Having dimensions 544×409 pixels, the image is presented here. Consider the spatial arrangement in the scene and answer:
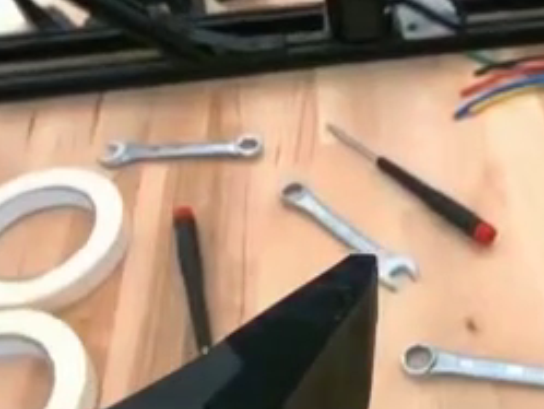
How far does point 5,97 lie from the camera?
0.645m

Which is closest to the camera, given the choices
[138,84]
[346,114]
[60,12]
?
[346,114]

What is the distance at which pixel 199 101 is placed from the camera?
1.987 ft

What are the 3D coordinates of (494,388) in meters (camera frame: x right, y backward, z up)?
(0.126, -0.389, -0.105)

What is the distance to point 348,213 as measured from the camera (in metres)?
0.496

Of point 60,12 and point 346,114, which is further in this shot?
point 60,12

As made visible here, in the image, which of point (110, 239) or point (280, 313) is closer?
point (280, 313)

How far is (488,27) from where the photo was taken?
22.89 inches

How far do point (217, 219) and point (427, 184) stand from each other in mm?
148

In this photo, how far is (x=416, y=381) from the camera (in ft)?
1.325

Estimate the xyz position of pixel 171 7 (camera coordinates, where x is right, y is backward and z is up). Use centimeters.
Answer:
(-8.9, -67.8, 18.2)

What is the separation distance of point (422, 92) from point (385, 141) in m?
0.063

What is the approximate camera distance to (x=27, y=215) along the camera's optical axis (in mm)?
552

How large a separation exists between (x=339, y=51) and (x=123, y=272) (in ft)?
0.822

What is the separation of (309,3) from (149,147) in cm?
20.1

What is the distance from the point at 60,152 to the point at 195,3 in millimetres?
206

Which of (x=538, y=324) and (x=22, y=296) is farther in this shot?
(x=22, y=296)

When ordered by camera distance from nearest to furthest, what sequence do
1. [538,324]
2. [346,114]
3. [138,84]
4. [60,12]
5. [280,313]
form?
[280,313] < [538,324] < [346,114] < [138,84] < [60,12]

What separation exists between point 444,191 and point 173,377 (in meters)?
0.443

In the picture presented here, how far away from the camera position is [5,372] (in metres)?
0.467

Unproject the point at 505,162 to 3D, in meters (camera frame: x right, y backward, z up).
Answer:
(0.171, -0.498, 0.030)

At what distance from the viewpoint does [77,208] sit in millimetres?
547

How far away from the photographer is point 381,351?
421 mm
